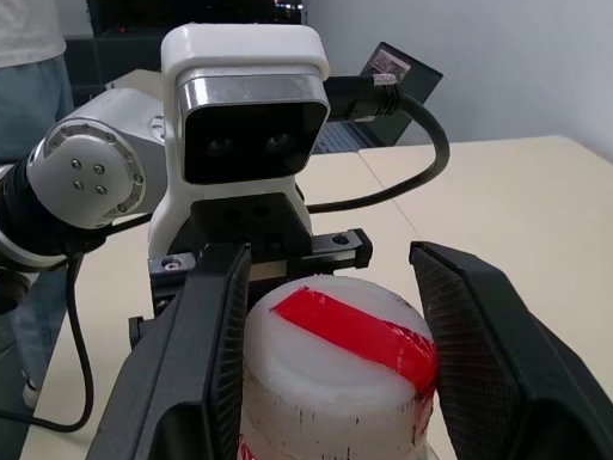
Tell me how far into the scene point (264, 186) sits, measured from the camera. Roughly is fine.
Around 0.15 m.
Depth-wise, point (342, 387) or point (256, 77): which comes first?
Point (342, 387), I think.
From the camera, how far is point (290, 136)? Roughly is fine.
About 0.13 m from the camera.
